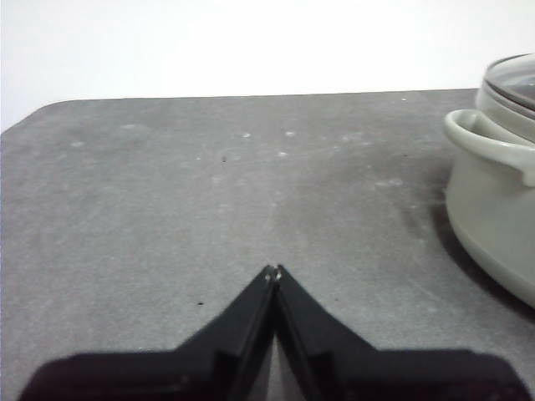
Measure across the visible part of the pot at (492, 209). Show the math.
Real size ≈ 16.4 cm
Opposite edges: (489, 65), (489, 275)
Size in the image = 275 − 65 = 210 px
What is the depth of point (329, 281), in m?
0.30
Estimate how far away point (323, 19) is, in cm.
68.2
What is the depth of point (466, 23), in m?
0.69
